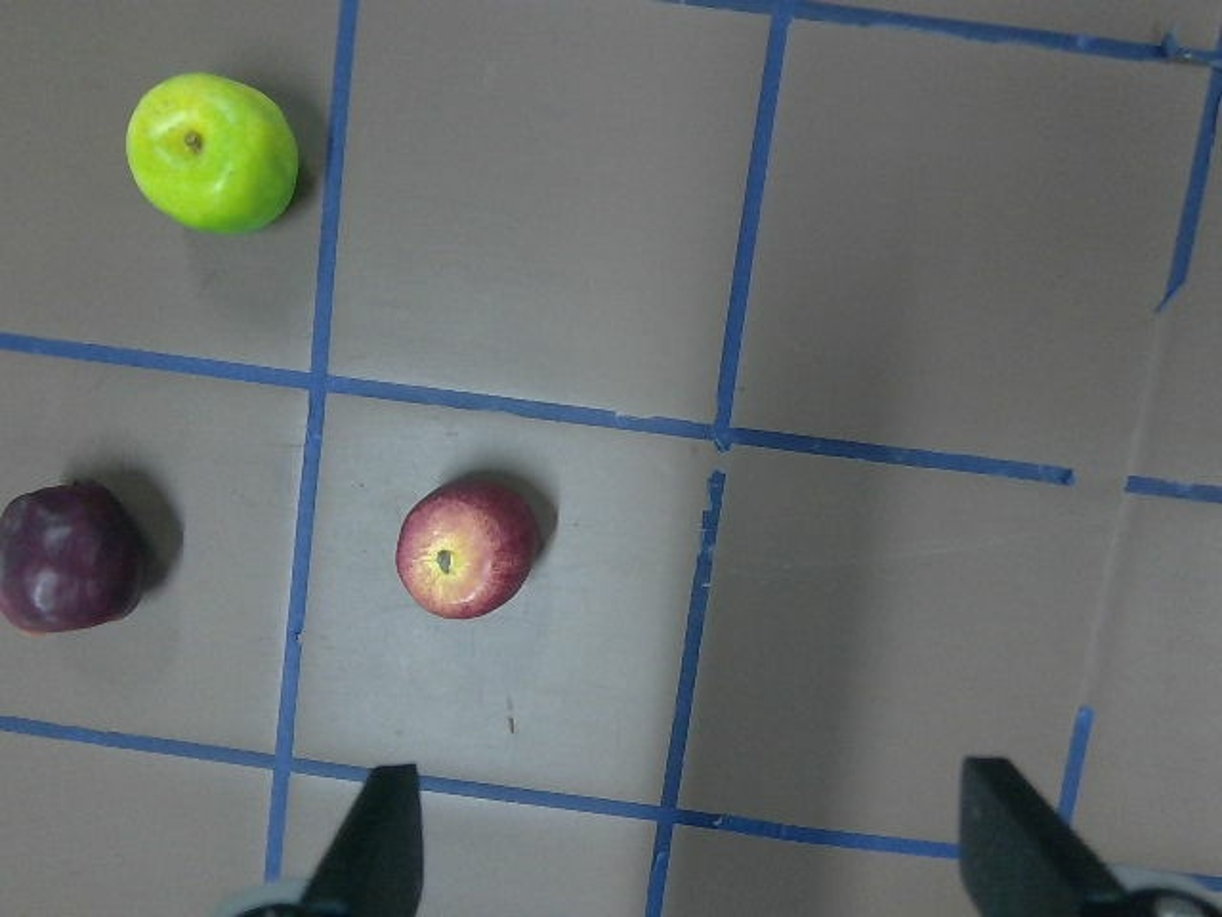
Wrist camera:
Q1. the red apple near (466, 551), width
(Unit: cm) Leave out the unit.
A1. 8

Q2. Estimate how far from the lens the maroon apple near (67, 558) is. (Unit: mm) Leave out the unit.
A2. 475

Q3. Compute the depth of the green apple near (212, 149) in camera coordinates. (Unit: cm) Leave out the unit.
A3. 44

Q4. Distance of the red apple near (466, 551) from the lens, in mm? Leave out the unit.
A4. 469

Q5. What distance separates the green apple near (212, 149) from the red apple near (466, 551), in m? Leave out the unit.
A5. 0.24

